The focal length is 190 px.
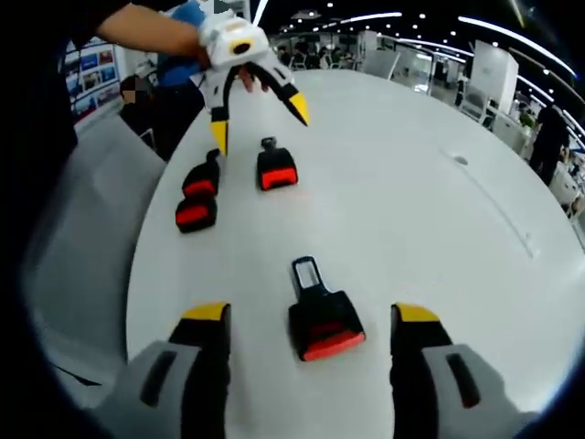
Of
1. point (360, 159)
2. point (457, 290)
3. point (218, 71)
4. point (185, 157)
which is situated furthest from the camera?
point (185, 157)

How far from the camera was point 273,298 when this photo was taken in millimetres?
159

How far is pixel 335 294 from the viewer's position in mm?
134

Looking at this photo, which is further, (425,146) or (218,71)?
(425,146)

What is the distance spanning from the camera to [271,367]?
0.120 meters

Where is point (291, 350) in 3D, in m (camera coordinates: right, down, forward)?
(-0.008, 0.103, 0.129)

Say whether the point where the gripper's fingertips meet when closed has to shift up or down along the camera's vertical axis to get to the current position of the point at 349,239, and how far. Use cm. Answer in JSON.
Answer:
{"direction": "up", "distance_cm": 4.4}

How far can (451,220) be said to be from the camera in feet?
0.647

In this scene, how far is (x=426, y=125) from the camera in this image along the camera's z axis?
0.402m

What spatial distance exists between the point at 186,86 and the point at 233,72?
97.8 cm

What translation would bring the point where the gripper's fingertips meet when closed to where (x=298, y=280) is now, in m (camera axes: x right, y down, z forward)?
(-0.007, -0.010, 0.039)

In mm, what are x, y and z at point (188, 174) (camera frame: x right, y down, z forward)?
(-170, -71, 248)

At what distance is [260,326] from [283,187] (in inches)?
6.79

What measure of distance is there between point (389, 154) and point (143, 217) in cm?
45.7

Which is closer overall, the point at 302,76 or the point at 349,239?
the point at 349,239

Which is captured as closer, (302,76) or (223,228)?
(223,228)

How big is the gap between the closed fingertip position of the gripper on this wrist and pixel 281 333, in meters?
0.039

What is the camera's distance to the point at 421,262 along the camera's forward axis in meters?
0.168

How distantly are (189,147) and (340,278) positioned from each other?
440mm

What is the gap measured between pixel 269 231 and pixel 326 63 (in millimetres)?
5305

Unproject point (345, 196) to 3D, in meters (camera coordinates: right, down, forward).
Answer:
(0.054, -0.032, 0.234)

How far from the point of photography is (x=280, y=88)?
0.700 ft

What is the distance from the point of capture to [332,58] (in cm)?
355.6

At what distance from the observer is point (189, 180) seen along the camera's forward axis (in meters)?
0.233

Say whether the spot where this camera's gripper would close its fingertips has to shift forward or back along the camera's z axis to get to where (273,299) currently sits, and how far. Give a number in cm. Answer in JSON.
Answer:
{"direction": "forward", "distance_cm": 3.3}

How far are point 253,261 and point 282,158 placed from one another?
13.8 centimetres

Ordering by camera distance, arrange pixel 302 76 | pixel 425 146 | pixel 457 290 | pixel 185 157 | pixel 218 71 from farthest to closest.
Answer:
pixel 302 76 → pixel 185 157 → pixel 425 146 → pixel 218 71 → pixel 457 290
